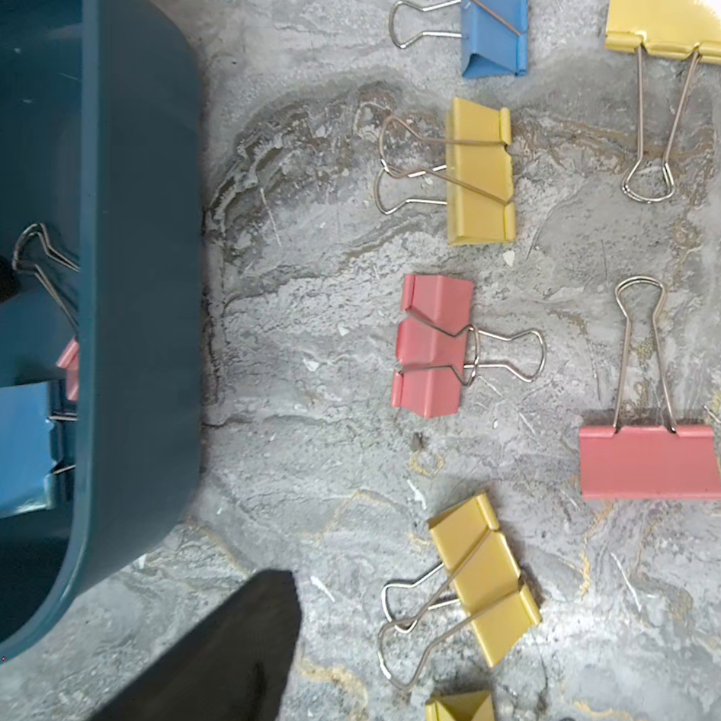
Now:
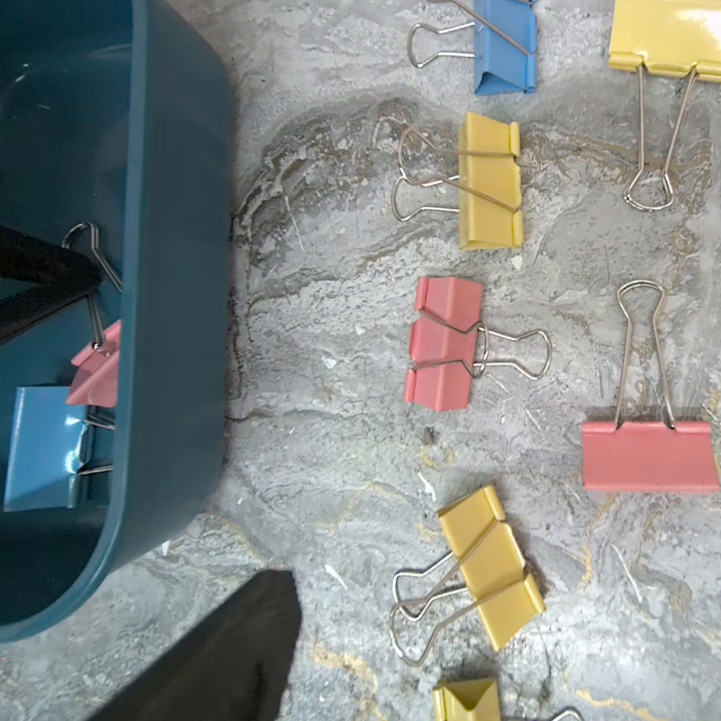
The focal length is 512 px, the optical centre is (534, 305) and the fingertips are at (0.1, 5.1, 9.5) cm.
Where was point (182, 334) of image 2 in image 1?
[149, 339]
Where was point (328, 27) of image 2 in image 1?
[302, 5]
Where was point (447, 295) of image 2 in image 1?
[435, 293]
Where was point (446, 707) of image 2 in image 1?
out of view
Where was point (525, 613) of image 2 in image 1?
[520, 623]
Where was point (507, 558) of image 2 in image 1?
[501, 568]
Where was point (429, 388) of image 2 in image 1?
[417, 391]
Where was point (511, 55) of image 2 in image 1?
[500, 35]
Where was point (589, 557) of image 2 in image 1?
[587, 565]
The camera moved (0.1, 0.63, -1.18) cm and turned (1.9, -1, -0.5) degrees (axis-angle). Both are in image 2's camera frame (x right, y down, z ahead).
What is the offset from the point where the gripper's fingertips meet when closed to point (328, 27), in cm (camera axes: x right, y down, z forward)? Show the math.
Match in image 1: (302, 5)
Lens distortion: small
Without the rotation = (302, 5) rotated by (-1.9, 1, 0.5) degrees = (319, 28)
Parallax in x = 319 - 328 = -9 px, too small to triangulate
Depth by eye: about 24.7 cm
Right of the camera: about -9.9 cm
Down from the camera: about -12.5 cm
From the fingertips = (right, down, depth) - fingertips = (-9.9, -12.5, 24.7) - (0.1, 5.1, 9.5) = (-10.0, -17.6, 15.2) cm
Is that point where the fingertips would close? no
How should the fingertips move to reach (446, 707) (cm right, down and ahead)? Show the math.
Match in image 1: out of view, so can't triangulate
Depth by eye: about 20.7 cm
Right of the camera: about -3.5 cm
Down from the camera: about 15.2 cm
From the fingertips = (right, down, depth) - fingertips = (-3.5, 15.2, 20.7) - (0.1, 5.1, 9.5) = (-3.6, 10.1, 11.2) cm
Is that point where the fingertips would close? no
